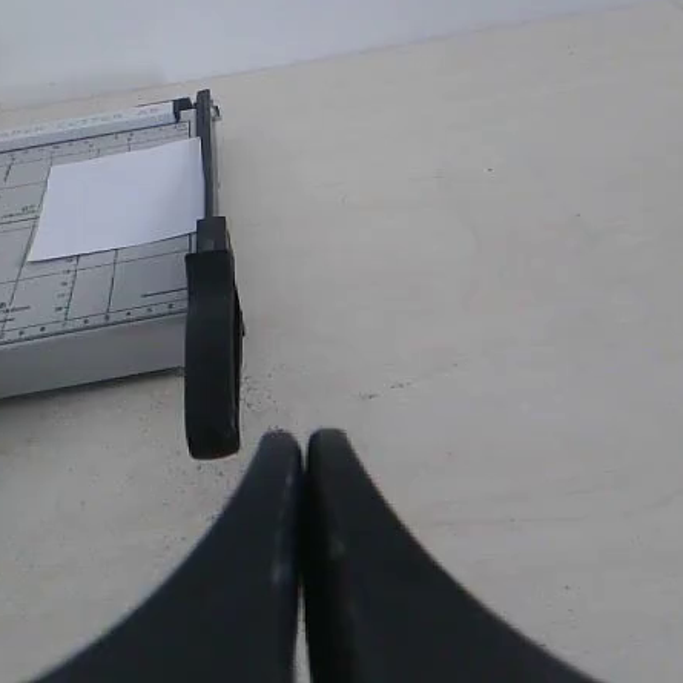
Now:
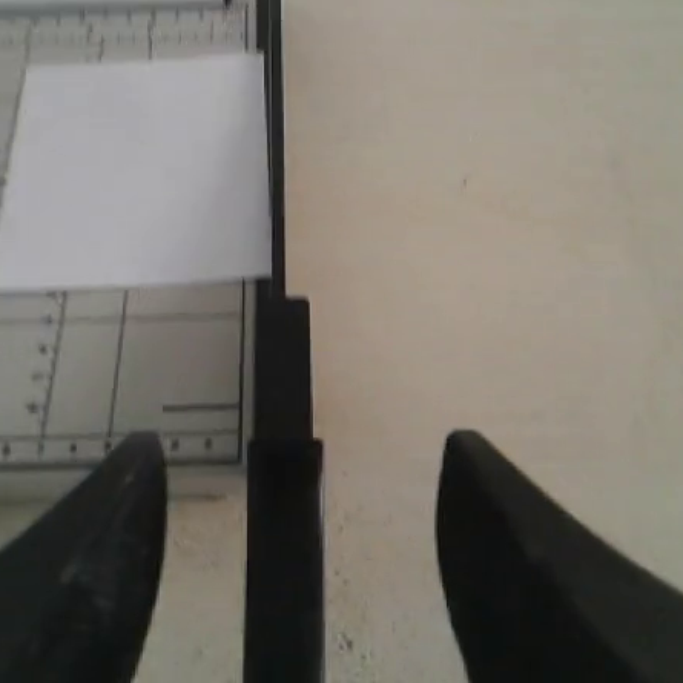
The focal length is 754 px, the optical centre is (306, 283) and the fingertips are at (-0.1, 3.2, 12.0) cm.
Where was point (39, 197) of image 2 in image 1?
[60, 219]
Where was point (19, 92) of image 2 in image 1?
[46, 178]
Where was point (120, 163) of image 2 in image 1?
[111, 196]
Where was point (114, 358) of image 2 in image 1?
[109, 280]
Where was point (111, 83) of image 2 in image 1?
[104, 164]
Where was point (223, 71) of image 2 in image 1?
[174, 148]
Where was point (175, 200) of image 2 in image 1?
[145, 206]
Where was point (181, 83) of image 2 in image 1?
[149, 157]
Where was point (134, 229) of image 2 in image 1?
[120, 224]
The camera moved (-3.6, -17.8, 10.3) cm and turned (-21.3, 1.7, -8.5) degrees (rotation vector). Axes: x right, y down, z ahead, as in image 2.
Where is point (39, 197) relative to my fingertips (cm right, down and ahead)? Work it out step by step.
Match in image 1: (60, 219)
Lens distortion: small
With the camera's turn undone = (60, 219) rotated by (21.3, -1.7, 8.5) degrees = (40, -134)
Parallax in y = -134 − 197 = -331 px
Pixels from centre = -134 − 283 = -417 px
Depth = (focal length × move down − pixels from centre × move ahead) / parallax = (754 × (-17.8) − (-417) × 10.3) / (-331) = (-13421.2 − (-4295.1)) / (-331) = -9126.1 / (-331) = 27.6 cm
Right of the camera = (x − centre x) × depth / focal length = (39 − 306) × 27.6 / 754 = -9.8 cm
Down from the camera = (y − centre y) × depth / focal length = (197 − 283) × 27.6 / 754 = -3.1 cm
From the fingertips = (right, down, depth) − fingertips = (-9.8, -3.1, 27.6) − (-0.1, 3.2, 12.0) = (-9.7, -6.3, 15.6) cm
Would the fingertips close on that exact spot? no
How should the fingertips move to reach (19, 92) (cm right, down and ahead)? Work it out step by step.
Match in image 1: (46, 178)
Lens distortion: small
With the camera's turn undone = (46, 178) rotated by (21.3, -1.7, 8.5) degrees = (25, -190)
Parallax in y = -190 − 92 = -282 px
Pixels from centre = -190 − 283 = -473 px
Depth = (focal length × move down − pixels from centre × move ahead) / parallax = (754 × (-17.8) − (-473) × 10.3) / (-282) = (-13421.2 − (-4871.9)) / (-282) = -8549.3 / (-282) = 30.3 cm
Right of the camera = (x − centre x) × depth / focal length = (19 − 306) × 30.3 / 754 = -11.5 cm
Down from the camera = (y − centre y) × depth / focal length = (92 − 283) × 30.3 / 754 = -7.7 cm
From the fingertips = (right, down, depth) − fingertips = (-11.5, -7.7, 30.3) − (-0.1, 3.2, 12.0) = (-11.4, -10.9, 18.3) cm
Would the fingertips close on that exact spot? no
